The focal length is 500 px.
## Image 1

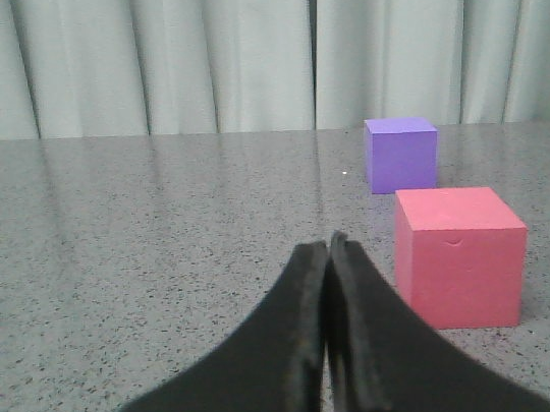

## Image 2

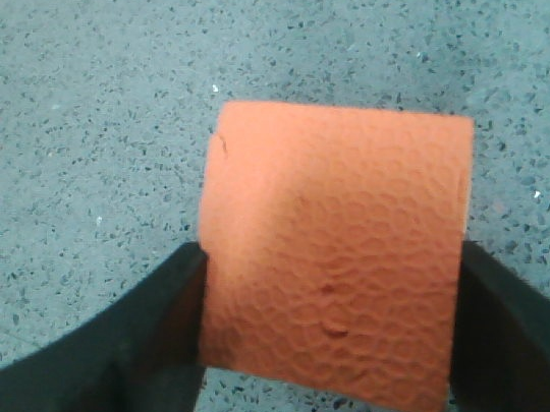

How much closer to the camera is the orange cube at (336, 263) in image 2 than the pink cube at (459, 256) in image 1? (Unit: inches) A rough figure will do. 6 inches
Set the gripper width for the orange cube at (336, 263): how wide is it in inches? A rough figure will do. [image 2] 2 inches
